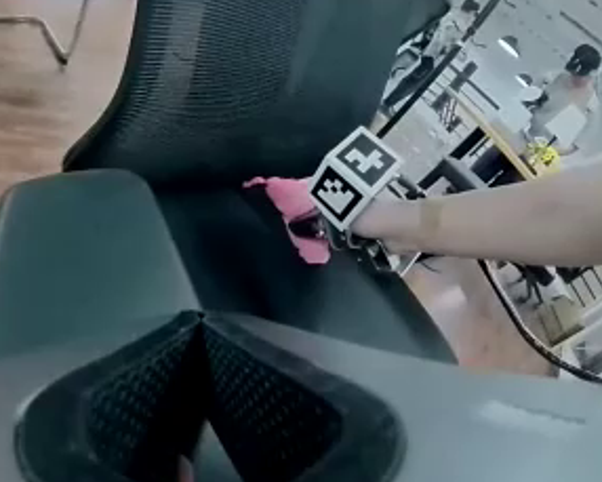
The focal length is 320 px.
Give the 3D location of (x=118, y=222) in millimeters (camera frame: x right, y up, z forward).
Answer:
(-71, 5, 112)

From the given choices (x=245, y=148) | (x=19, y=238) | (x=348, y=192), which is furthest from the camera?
(x=245, y=148)

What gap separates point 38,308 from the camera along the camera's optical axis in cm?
7.8

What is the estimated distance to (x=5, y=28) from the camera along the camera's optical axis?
2.546ft

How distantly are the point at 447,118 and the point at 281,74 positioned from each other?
3761 millimetres

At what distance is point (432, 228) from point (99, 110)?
1.163 m

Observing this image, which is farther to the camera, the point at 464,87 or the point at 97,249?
the point at 464,87

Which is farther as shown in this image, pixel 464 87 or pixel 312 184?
pixel 464 87

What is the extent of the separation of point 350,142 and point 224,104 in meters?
0.144

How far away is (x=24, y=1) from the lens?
902 millimetres

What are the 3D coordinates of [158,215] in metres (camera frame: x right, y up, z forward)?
(-0.061, 0.009, 0.129)

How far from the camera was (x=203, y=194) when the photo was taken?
1.381ft

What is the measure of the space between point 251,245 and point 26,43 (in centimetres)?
141.1

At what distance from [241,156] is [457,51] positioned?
1780 millimetres

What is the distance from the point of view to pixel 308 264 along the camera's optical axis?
0.468 m

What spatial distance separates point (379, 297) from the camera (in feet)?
1.676

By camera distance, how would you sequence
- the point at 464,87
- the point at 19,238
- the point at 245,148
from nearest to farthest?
the point at 19,238 → the point at 245,148 → the point at 464,87

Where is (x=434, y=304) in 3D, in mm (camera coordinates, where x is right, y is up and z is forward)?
(693, -335, 1736)

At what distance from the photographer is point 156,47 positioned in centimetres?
21.4

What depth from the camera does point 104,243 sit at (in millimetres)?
104

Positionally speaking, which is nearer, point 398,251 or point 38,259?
point 38,259

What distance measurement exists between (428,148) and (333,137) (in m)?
3.120

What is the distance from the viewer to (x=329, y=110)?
0.431 m
